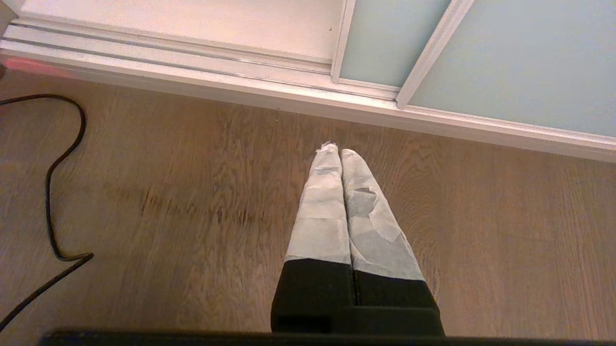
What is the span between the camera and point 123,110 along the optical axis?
2.529ft

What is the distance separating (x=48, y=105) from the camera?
2.493 ft

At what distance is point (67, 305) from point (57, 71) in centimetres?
56.4

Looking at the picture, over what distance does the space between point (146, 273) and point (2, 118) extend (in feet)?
1.729

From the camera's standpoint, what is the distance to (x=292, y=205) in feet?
2.412

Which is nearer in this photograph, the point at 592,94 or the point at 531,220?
the point at 592,94

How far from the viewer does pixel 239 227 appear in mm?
711

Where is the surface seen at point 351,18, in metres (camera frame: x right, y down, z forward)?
(0.072, -0.273, 0.542)

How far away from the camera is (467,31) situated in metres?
0.495

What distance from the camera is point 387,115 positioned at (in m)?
0.770

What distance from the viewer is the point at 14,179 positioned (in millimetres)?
702

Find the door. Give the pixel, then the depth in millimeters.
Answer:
[519,58], 539 millimeters

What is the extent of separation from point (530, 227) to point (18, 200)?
47.54 inches

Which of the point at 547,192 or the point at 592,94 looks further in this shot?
the point at 547,192

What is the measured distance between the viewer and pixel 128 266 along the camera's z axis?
2.191 ft

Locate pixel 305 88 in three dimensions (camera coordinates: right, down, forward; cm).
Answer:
(-1.0, -20.5, 74.1)

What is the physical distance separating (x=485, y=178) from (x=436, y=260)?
260 millimetres
